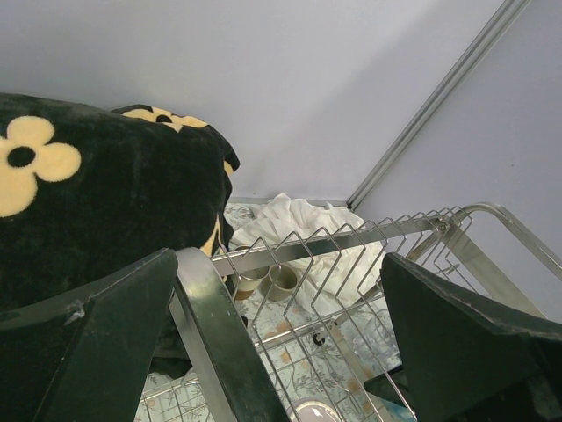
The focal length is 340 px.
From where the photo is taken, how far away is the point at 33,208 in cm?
32.5

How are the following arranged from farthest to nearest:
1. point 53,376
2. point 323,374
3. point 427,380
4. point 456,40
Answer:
point 456,40 > point 323,374 > point 427,380 > point 53,376

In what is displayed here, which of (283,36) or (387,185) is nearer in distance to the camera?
(283,36)

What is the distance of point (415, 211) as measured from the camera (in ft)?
3.02

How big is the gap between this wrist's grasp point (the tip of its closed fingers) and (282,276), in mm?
539

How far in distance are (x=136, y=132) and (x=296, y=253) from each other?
296 mm

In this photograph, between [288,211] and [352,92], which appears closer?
[352,92]

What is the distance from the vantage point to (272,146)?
785 mm

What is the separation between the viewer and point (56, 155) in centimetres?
35.4

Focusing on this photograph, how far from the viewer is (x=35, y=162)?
339mm

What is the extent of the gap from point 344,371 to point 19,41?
73.3 cm

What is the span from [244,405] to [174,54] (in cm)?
56.2

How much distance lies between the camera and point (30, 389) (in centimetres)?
6.6

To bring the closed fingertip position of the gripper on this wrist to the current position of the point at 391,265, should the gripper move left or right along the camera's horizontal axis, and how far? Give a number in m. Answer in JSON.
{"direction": "right", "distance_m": 0.047}

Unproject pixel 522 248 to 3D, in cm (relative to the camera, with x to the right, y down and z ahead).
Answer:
(50.4, 6.7, 71.0)

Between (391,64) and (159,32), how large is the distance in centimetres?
48.2

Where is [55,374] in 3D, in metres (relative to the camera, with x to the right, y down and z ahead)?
(-0.049, 0.034, 0.073)

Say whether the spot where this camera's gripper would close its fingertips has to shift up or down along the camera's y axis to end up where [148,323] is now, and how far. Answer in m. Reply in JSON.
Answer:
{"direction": "down", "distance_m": 0.020}

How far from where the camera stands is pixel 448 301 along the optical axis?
0.296 feet

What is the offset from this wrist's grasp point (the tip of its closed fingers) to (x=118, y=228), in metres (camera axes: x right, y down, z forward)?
(-0.174, -0.006, 0.217)

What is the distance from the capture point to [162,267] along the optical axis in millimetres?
134

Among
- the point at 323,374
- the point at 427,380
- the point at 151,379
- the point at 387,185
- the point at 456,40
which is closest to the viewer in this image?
the point at 427,380

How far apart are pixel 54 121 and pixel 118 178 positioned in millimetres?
95

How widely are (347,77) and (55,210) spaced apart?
1.966 ft

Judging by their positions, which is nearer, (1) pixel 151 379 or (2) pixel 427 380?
(2) pixel 427 380

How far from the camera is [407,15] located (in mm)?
657

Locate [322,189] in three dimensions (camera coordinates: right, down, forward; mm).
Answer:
(114, -79, 995)
